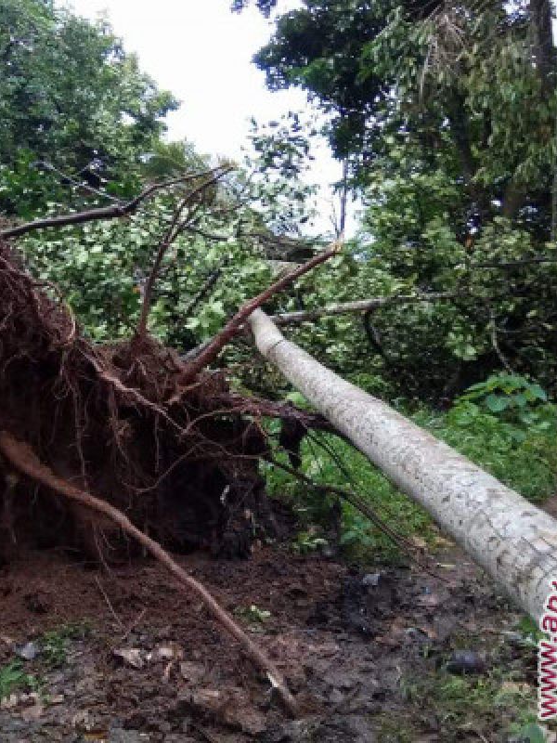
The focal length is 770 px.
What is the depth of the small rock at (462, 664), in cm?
261.1
